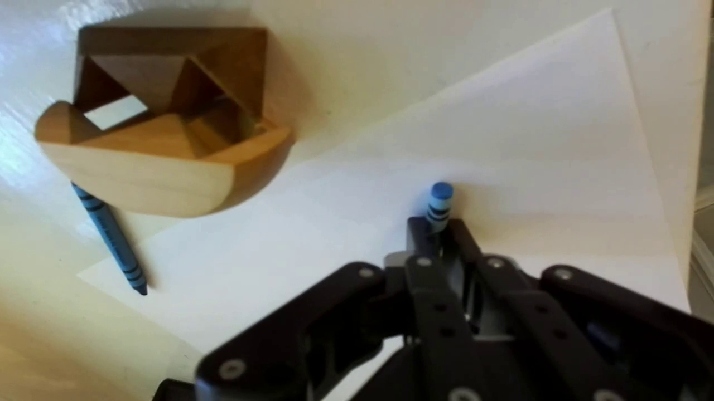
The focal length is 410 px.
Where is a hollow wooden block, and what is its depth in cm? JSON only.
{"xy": [139, 178], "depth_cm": 11.4}
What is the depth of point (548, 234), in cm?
16.5
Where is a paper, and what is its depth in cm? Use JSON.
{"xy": [569, 138], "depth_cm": 13.5}
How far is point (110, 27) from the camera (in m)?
0.13
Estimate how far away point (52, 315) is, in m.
0.28
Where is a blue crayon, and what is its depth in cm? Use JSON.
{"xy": [440, 203], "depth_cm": 15.3}
